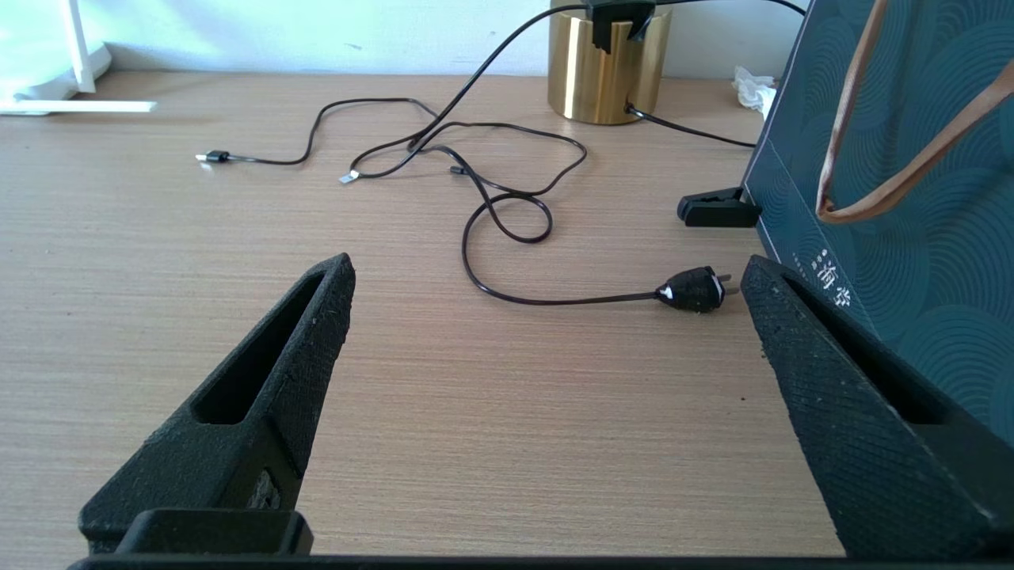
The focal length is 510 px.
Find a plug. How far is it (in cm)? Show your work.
Pixel: (695, 291)
Opposite edges: (660, 301), (723, 284)
Span in the image = √((723 − 660)² + (301 − 284)²) = 65 px
True span ≈ 4.6 cm
Distance = focal length × true span / span in the image = 510 × 4.6 / 65 = 36.1 cm
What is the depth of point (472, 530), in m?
0.26
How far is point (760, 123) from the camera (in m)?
0.53
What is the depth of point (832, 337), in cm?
9.2
